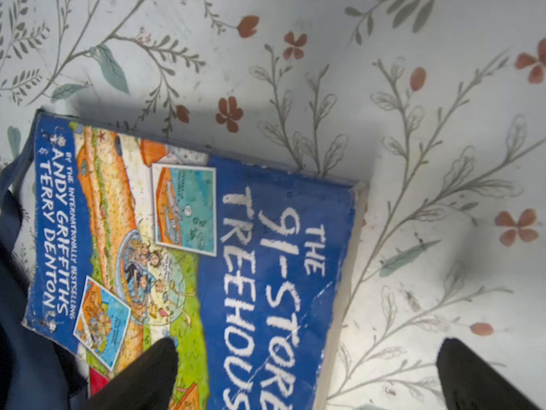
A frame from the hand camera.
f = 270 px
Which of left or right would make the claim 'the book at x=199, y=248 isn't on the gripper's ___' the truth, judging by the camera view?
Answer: Right.
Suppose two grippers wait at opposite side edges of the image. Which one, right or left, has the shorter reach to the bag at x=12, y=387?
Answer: Left.
